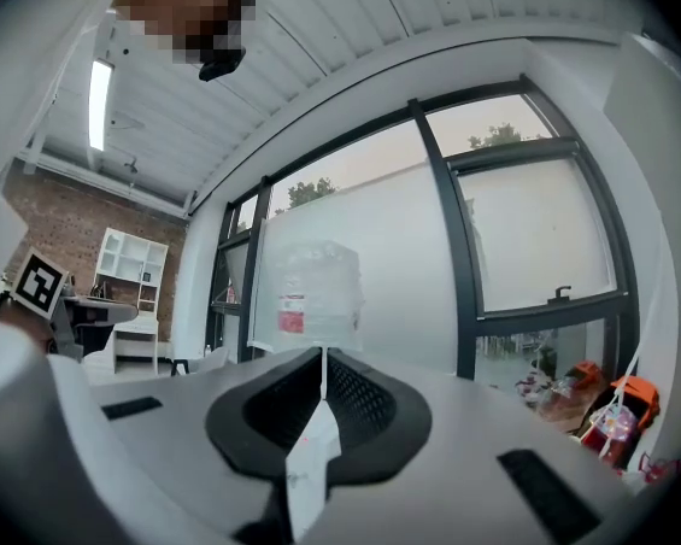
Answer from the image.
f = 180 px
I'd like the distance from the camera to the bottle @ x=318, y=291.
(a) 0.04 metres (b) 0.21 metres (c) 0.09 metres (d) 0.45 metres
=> d
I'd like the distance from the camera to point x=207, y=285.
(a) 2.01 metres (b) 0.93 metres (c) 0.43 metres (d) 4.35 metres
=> a
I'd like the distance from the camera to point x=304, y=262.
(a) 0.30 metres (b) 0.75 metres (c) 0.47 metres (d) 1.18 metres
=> c
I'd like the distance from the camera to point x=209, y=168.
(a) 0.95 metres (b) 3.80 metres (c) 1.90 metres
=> c
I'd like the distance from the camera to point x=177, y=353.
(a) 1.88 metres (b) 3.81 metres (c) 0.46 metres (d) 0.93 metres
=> a
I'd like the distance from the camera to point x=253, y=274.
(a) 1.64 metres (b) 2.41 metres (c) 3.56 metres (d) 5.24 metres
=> a
